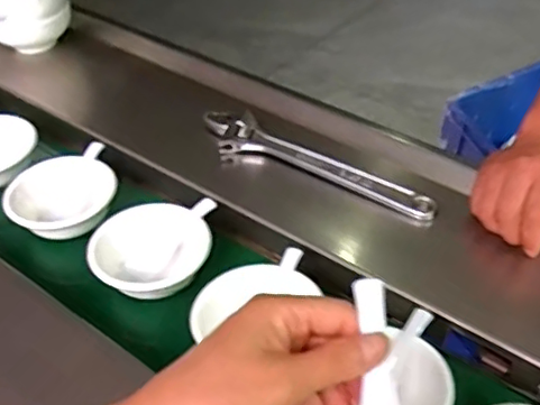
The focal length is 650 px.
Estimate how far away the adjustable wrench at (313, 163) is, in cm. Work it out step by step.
Opposite edges: (205, 125), (436, 202)
Physical span parallel to the image plane ≈ 26.0 cm
Span in the image = sqrt((436 - 205)^2 + (202 - 125)^2) = 243 px
Depth = focal length * physical span / span in the image = 650 * 26.0 / 243 = 69.5 cm
